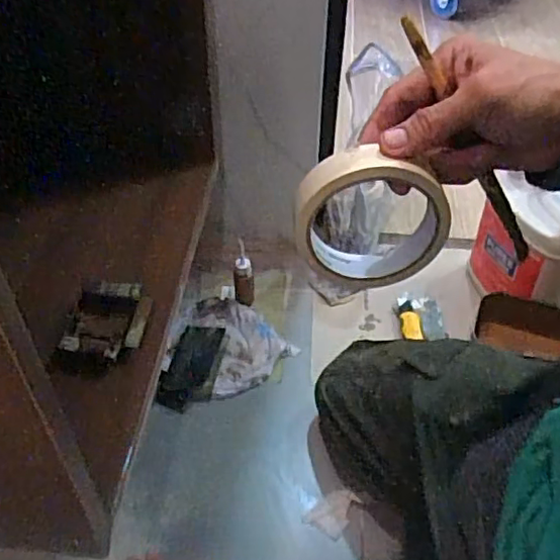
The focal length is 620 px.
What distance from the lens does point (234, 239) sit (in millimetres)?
1120

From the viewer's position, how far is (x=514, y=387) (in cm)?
57.5

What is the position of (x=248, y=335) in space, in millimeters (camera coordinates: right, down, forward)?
(-50, 87, 968)

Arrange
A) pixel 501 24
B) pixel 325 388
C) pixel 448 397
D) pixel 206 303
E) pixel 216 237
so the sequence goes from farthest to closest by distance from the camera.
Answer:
pixel 501 24, pixel 216 237, pixel 206 303, pixel 325 388, pixel 448 397

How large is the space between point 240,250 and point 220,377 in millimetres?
300

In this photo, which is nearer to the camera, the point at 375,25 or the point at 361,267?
the point at 361,267

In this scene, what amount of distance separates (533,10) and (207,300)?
1.725 metres

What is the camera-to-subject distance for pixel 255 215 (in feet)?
3.656

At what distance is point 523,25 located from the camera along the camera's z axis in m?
1.971

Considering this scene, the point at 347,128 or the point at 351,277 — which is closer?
the point at 351,277

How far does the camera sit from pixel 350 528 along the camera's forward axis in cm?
73.4

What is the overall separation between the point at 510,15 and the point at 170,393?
1792 mm

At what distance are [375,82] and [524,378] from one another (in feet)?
2.216

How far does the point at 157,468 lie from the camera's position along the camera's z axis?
0.790 metres

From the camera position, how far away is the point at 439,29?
2004 millimetres

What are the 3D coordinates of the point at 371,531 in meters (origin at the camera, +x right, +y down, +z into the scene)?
(0.108, 0.298, 0.729)

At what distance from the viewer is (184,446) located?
82.4 centimetres

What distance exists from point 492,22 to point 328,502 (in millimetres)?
1716

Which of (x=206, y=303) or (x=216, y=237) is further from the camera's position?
(x=216, y=237)

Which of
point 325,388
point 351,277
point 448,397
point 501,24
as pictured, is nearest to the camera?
point 351,277

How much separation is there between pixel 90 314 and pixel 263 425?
1.066 feet

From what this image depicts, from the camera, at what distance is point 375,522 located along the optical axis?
736 millimetres

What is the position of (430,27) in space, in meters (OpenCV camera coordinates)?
(0.485, -0.816, 2.018)
